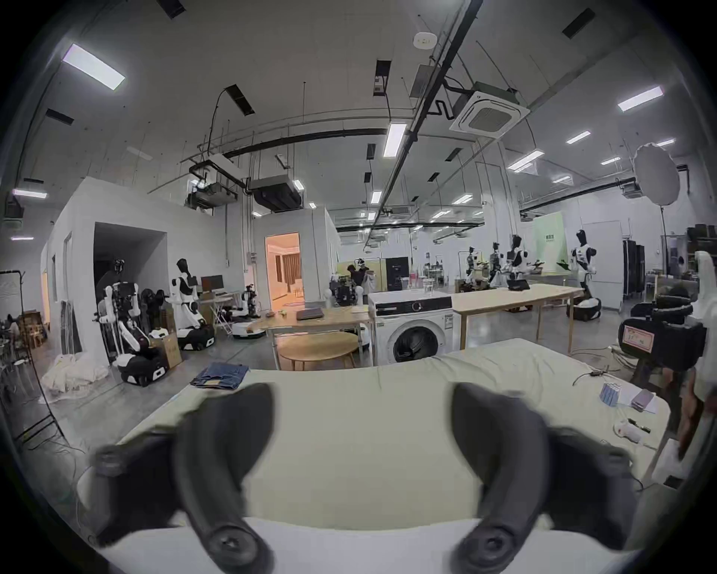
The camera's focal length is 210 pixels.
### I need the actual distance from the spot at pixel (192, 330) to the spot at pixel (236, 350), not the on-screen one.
87.8 cm

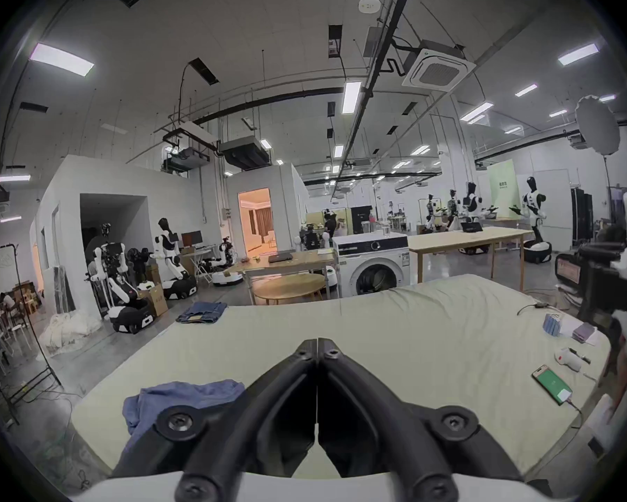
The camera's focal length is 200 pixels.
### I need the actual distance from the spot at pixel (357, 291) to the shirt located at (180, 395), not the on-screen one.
140.2 cm

